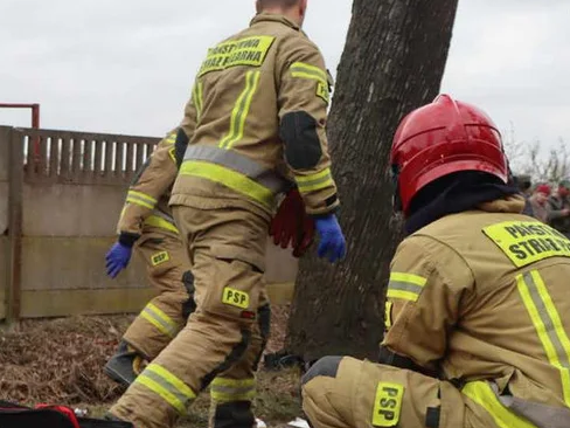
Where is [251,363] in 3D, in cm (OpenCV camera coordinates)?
(-15, 68, 450)

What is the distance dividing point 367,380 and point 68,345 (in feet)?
14.6

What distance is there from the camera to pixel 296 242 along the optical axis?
4.70 meters

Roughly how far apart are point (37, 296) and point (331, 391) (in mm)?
5290

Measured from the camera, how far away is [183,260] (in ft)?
17.5

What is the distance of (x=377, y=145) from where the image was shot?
6.22 metres

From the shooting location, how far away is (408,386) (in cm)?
267

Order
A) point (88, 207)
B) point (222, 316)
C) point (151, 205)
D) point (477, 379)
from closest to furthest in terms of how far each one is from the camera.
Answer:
point (477, 379), point (222, 316), point (151, 205), point (88, 207)

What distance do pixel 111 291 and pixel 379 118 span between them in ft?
9.94

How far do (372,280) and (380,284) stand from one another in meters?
0.07

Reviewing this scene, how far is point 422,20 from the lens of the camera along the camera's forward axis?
6192 millimetres

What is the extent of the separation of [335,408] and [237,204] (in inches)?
62.9

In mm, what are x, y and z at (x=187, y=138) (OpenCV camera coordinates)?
(-447, -344, 4581)

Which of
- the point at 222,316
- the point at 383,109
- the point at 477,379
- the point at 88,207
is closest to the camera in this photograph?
the point at 477,379

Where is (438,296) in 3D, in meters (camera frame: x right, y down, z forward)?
(0.40, 0.22, 2.65)

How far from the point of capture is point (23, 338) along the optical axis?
22.5 ft

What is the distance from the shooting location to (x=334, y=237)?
4.23 metres

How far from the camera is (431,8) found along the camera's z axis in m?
6.21

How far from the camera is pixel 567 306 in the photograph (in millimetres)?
2646

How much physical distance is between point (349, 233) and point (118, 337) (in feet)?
7.02

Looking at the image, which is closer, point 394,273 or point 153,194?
point 394,273

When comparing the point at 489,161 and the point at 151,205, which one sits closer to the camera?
the point at 489,161

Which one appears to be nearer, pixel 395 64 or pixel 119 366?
pixel 119 366
